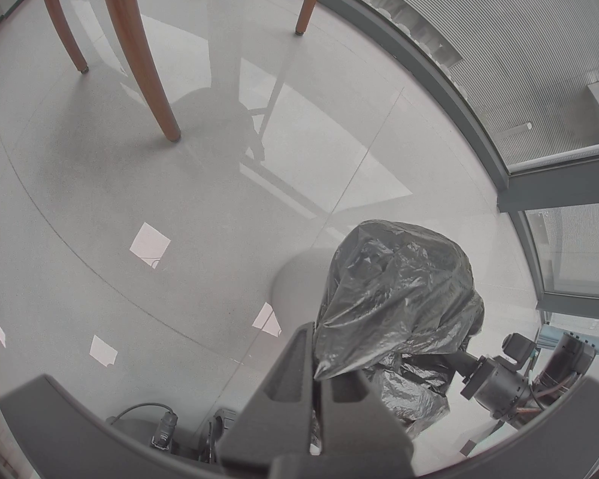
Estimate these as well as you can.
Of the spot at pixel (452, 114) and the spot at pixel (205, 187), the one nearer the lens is the spot at pixel (205, 187).
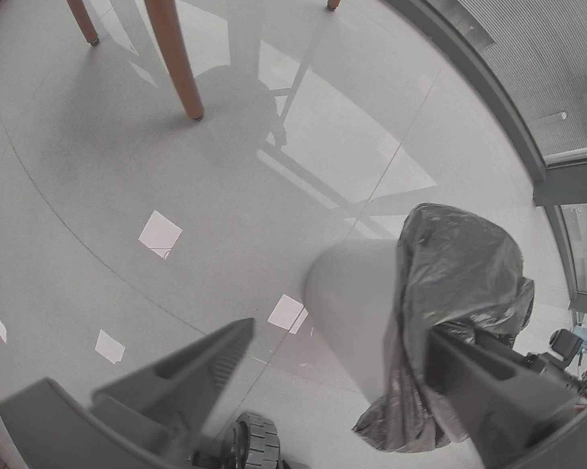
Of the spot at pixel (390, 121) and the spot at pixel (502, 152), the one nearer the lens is the spot at pixel (390, 121).
